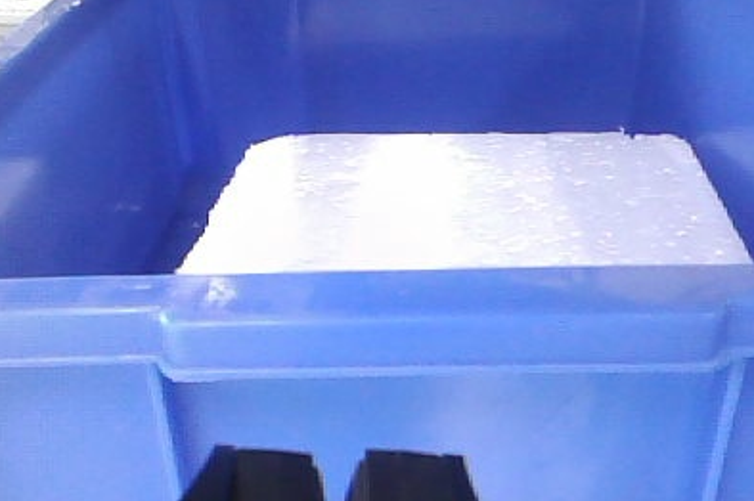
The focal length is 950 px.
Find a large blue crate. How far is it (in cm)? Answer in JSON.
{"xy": [347, 331], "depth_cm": 20.4}
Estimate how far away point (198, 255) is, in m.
0.430
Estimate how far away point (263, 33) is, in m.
0.638
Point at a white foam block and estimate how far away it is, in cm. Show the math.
Location: (462, 197)
Edge pixels: (216, 205), (717, 195)
Size in pixels = √((717 − 216)² + (205 − 195)²) = 501 px
True size ≈ 23.8 cm
Distance = focal length × true size ÷ size in pixels = 950 × 23.8 ÷ 501 = 45.1 cm
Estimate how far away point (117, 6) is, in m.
0.536
